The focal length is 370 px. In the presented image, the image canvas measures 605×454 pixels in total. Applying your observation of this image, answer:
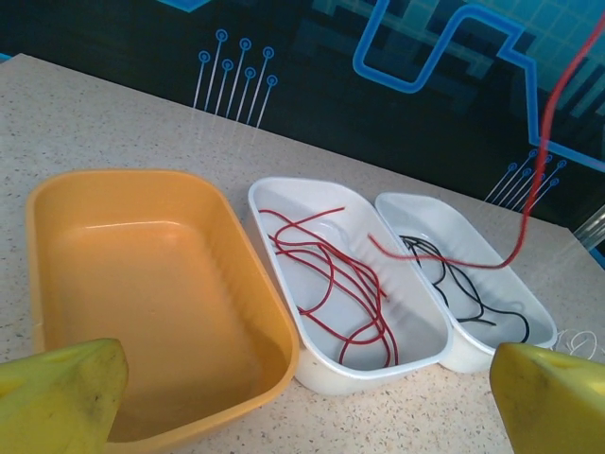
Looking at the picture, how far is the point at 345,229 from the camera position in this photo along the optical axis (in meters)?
0.48

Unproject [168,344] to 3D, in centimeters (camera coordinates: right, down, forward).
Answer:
(-11.0, 9.7, 30.1)

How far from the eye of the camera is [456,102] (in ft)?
2.09

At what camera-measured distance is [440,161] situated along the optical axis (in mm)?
710

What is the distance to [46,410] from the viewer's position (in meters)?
0.07

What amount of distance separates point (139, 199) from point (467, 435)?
1.276 feet

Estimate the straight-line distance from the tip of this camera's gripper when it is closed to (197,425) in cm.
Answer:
15.4

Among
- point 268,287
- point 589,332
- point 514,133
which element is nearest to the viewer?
point 268,287

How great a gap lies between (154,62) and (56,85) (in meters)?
0.14

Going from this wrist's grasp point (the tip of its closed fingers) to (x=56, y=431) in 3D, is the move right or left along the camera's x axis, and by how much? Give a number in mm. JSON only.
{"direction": "left", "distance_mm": 49}

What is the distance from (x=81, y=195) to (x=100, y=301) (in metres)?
0.10

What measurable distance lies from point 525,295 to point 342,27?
45.1 centimetres

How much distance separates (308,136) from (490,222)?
38.3 centimetres

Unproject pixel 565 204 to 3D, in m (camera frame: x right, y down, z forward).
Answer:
(0.574, -0.047, 0.793)

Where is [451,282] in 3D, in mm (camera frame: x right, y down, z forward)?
(205, 77, 505)

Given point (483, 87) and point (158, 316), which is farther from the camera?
point (483, 87)

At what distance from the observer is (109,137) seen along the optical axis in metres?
0.47

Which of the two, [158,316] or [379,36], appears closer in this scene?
[158,316]

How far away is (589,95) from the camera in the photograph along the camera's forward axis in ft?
2.10

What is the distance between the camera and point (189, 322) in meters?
0.32

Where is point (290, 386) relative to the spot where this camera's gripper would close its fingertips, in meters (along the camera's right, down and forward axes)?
(-0.011, 0.104, 0.223)

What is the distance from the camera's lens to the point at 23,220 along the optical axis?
0.34 m

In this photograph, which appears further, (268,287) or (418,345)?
(418,345)

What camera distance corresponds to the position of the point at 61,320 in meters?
0.28

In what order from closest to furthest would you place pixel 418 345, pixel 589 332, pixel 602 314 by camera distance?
pixel 418 345, pixel 589 332, pixel 602 314

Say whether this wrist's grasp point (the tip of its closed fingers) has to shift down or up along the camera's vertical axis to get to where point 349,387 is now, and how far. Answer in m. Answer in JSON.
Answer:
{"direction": "down", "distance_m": 0.095}

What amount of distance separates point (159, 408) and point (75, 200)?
195 mm
